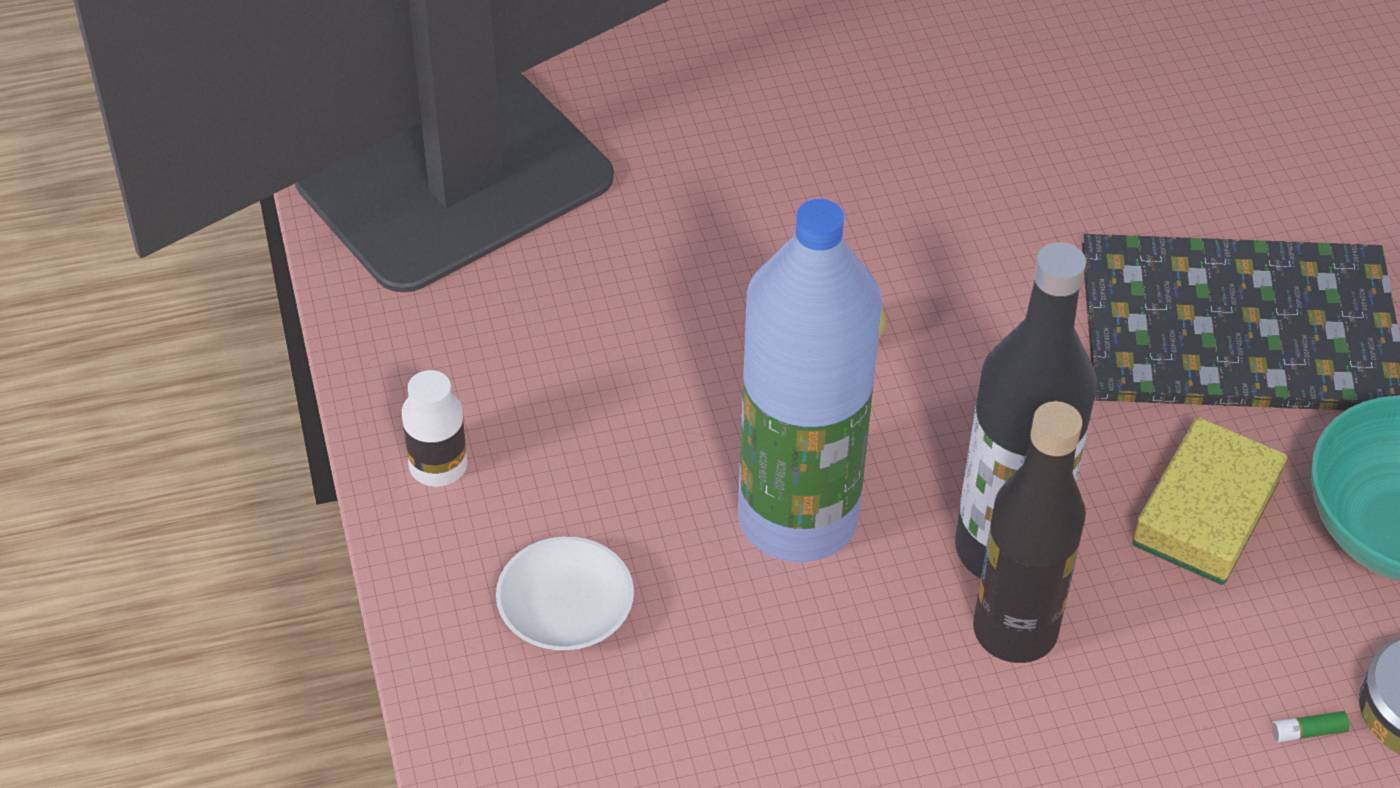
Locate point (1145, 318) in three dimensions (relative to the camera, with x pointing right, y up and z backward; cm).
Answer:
(34.2, 5.8, -185.2)

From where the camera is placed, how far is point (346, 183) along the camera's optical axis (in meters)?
1.94

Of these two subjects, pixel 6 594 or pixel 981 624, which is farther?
pixel 6 594

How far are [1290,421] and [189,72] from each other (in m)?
0.84

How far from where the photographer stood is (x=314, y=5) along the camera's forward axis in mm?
1723

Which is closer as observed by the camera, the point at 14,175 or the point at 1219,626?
the point at 1219,626

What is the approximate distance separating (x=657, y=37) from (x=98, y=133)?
3.495 feet

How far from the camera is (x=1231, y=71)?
204.5cm

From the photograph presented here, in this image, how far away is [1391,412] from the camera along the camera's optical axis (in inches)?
69.07

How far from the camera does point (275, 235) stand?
221.9 cm

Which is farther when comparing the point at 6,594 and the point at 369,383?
the point at 6,594

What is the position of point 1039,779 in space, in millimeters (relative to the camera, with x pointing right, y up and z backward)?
(226, -257, -1607)

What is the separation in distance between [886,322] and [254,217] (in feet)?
3.79

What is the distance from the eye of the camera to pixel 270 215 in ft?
7.21

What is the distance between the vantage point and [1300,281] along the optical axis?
187.8cm

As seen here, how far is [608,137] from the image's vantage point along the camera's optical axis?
1.99m

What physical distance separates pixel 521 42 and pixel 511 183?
4.63 inches
